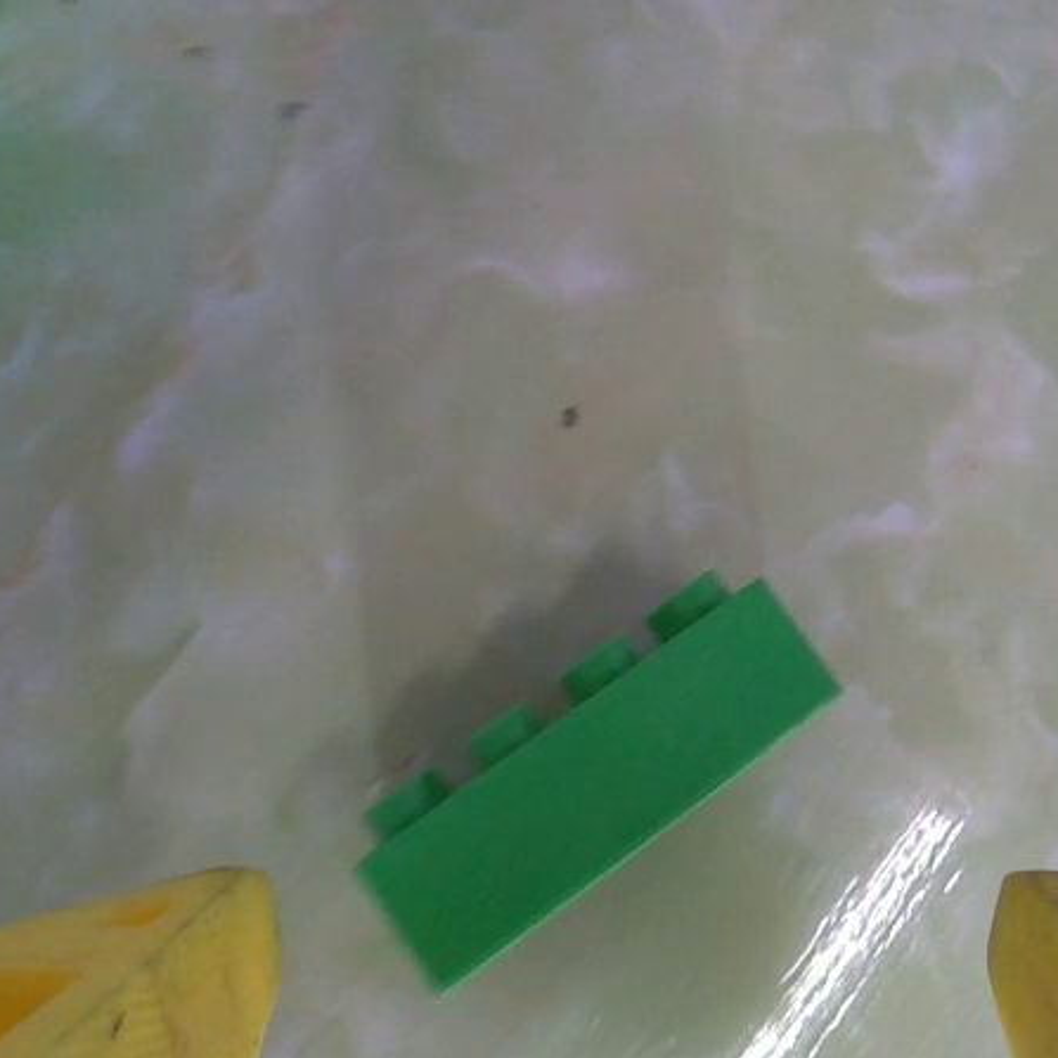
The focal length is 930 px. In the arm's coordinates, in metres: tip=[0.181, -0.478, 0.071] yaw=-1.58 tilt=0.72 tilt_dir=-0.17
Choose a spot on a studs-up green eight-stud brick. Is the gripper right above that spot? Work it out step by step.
Studs-up green eight-stud brick: at (472, 865)
Going straight down, the gripper lands at: (611, 840)
Gap right in the picture ≈ -0.017 m
Gap up in the picture ≈ -0.003 m
Picture right, in the arm's axes = (cos(yaw), sin(yaw)) = (cos(-1.58), sin(-1.58)) = (-0.009, -1.000)
Picture up, in the arm's axes = (-sin(yaw), cos(yaw)) = (1.000, -0.009)
Move = gap right × picture right + gap up × picture up = -0.017 × (-0.009, -1.000) + (-0.003) × (1.000, -0.009) = (-0.003, 0.017) m
Target = tip + move = (0.181, -0.478) + (-0.003, 0.017) = (0.178, -0.461) m
Distance to move = √((-0.003)² + 0.017²) = 0.017 m
Lined up (within 0.02 m)? 0.017 < 0.02, so yes
